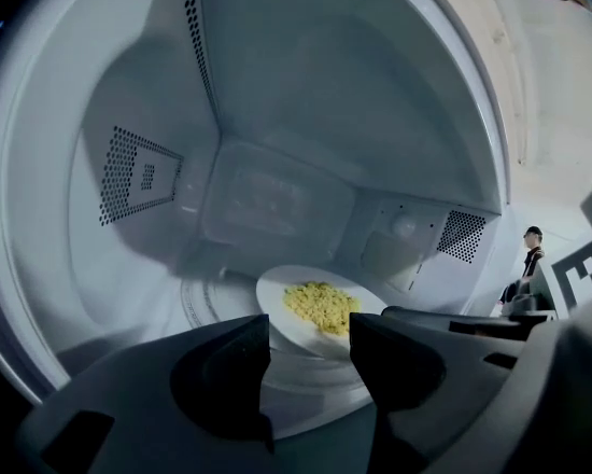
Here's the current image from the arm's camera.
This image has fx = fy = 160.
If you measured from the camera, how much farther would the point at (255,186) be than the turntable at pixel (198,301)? The point at (255,186) is more remote from the camera than the turntable at pixel (198,301) by 15.0 centimeters.
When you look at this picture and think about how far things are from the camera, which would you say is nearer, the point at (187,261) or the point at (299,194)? Of the point at (187,261) and the point at (299,194), the lower depth value goes to the point at (187,261).
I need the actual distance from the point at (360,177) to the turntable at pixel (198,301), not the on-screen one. The Euclidean distance from the point at (360,177) to the turntable at pixel (198,301) measures 28.5 centimeters.
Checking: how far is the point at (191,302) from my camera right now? Measured from the camera, the point at (191,302) is 11.8 centimeters away.
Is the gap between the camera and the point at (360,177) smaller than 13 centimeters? No.
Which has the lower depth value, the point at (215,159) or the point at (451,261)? For the point at (215,159) versus the point at (451,261), closer to the camera is the point at (451,261).
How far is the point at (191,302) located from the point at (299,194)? A string stretched from the point at (191,302) to the point at (299,194) would measure 24.6 centimeters.
